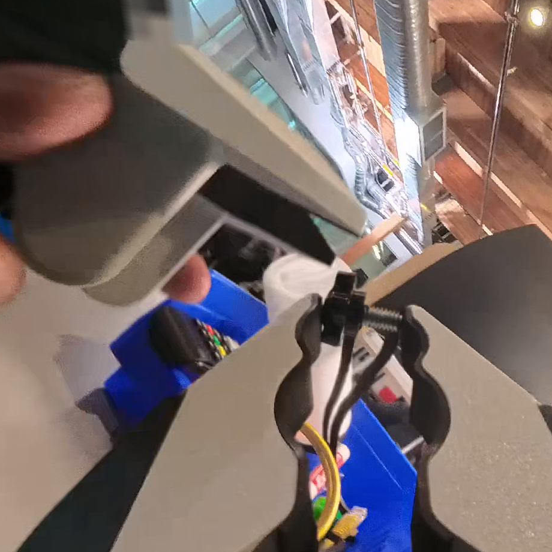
depth reading for the small black clamp seen at 341,306: 5 inches
depth reading for the surface at 491,15: 156 inches
depth reading for the surface at 24,54: 4 inches
depth reading for the surface at 149,133: 5 inches
depth reading for the surface at 529,303: 28 inches
depth reading for the surface at 164,384: 12 inches
lens-to-surface at 340,458 distance: 18 inches
the surface at 140,225 distance from lens: 5 inches
